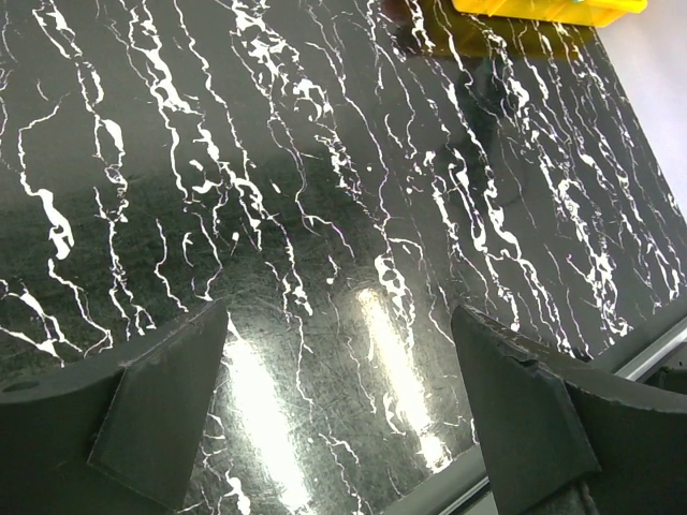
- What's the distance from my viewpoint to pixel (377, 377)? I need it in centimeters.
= 37.1
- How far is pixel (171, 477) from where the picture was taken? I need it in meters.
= 0.105
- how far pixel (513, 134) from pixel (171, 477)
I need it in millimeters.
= 548
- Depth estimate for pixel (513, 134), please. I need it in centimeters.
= 53.4
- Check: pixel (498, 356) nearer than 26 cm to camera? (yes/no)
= Yes
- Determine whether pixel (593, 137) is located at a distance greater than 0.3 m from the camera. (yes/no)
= Yes
